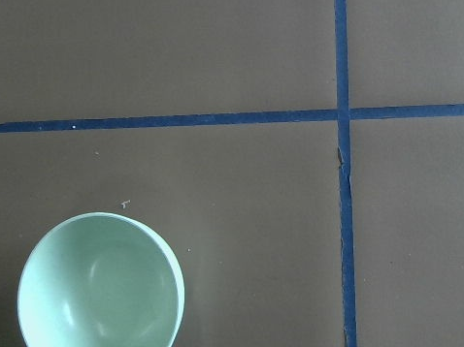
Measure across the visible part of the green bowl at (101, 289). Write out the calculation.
Physical size ≈ 13.2 cm
Opposite edges: (19, 287), (183, 287)
Size in the image = 183 − 19 = 164 px
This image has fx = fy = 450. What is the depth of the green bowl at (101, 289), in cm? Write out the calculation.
Depth = focal length × physical size ÷ size in the image = 450 × 13.2 ÷ 164 = 36.2 cm
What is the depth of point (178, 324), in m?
0.343
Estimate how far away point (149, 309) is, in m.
0.391
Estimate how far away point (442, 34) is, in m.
0.383
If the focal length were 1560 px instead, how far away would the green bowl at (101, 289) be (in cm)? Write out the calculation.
Depth = focal length × physical size ÷ size in the image = 1560 × 13.2 ÷ 164 = 125.6 cm
